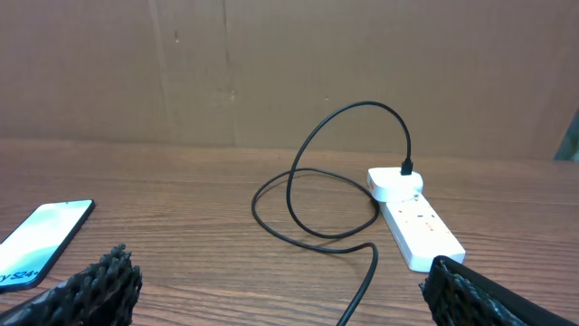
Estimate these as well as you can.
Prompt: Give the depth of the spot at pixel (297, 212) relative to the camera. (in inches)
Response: Roughly 16.7 inches

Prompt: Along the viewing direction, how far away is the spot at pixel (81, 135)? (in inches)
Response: Roughly 26.8 inches

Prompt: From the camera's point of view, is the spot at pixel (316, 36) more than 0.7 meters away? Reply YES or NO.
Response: NO

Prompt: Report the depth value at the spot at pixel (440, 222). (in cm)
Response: Roughly 36.3 centimeters

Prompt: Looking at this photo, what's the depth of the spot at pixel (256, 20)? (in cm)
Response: Roughly 53.1 centimeters

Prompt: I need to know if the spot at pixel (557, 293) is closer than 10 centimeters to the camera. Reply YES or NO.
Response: NO

